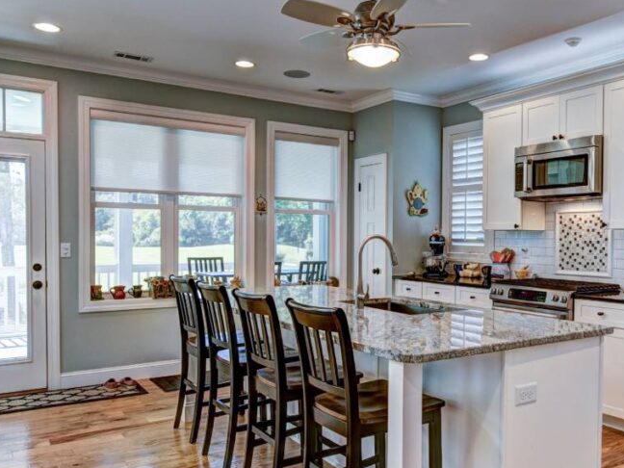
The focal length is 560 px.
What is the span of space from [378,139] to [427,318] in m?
3.50

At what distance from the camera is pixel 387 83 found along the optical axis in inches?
214

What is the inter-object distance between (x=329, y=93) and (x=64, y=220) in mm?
2808

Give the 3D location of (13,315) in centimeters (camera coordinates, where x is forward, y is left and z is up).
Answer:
(492, 242, -67)

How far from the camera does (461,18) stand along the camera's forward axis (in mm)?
3776

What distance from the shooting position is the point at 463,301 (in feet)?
16.4

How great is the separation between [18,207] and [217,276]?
1.77 meters

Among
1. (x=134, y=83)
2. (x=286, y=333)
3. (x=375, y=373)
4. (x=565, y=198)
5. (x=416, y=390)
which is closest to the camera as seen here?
(x=416, y=390)

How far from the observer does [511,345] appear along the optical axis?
82.3 inches

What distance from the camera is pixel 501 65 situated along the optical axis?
4793mm

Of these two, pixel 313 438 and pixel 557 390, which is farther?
pixel 313 438

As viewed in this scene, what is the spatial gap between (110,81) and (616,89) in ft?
13.9

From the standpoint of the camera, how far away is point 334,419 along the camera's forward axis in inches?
90.7

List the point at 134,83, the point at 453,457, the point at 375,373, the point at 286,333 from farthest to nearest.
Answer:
the point at 134,83 → the point at 286,333 → the point at 375,373 → the point at 453,457

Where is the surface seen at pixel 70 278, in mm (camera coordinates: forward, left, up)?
(5093, 2045, -386)

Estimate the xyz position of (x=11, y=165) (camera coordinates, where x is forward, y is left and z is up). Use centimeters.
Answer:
(492, 243, 56)

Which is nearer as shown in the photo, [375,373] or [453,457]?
[453,457]

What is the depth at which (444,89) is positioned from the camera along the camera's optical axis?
558 cm

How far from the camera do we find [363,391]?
2527mm

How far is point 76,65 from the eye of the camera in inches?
201

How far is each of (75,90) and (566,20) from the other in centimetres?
403

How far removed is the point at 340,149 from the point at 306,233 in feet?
3.34
